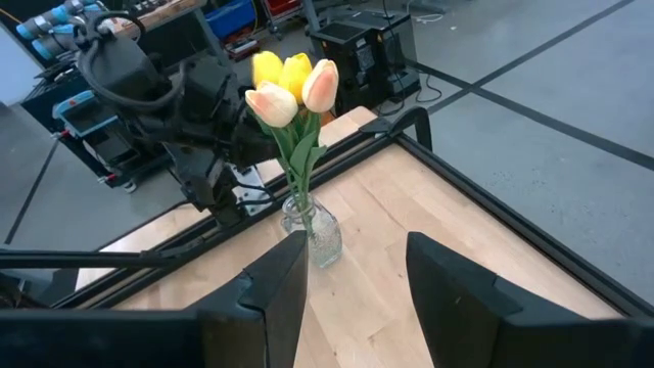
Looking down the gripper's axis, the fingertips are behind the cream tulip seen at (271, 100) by 20.0 cm.
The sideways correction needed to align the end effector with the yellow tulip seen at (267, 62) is 6.9 cm left.
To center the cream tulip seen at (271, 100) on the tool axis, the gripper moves 6.1 cm left and 2.4 cm up.
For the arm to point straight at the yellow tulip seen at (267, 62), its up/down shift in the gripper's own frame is 5.5 cm up.
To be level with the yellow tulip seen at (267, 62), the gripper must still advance 23.8 cm.
